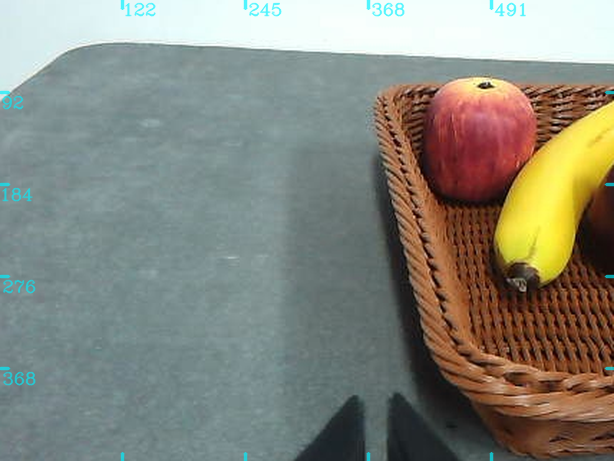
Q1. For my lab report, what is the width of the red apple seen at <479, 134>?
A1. Maybe 0.067m.

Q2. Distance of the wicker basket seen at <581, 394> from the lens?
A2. It's 0.212m away.

